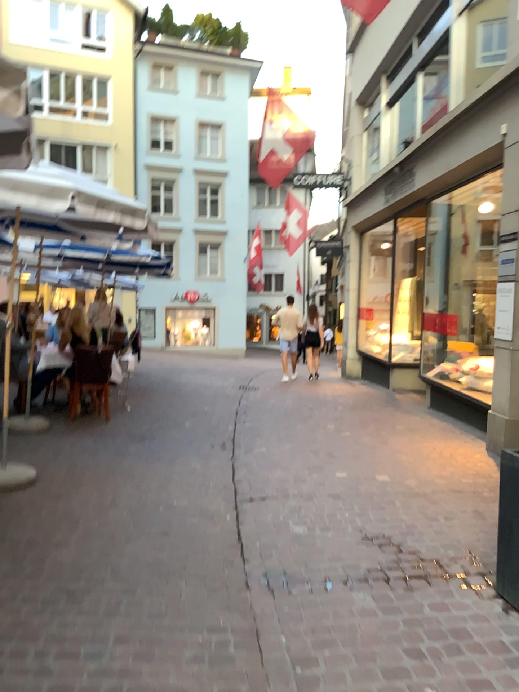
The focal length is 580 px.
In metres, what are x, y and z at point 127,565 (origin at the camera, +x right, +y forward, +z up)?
(-0.69, 3.02, -1.18)

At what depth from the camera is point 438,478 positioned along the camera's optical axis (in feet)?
15.0

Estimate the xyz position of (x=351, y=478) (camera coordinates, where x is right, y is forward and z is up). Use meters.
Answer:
(0.74, 4.61, -1.12)

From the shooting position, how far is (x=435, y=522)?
12.1ft

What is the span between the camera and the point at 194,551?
10.6 ft

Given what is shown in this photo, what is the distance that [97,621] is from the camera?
97.4 inches

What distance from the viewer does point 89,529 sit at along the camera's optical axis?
345 centimetres

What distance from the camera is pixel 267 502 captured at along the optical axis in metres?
4.08

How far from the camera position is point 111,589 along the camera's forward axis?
2.76 m

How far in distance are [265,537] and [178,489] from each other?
41.7 inches

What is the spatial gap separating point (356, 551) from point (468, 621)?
0.81 m

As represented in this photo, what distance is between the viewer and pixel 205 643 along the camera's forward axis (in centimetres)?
236

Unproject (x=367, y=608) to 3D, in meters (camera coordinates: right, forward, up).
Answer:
(0.50, 2.66, -1.24)

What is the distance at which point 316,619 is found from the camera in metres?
2.57
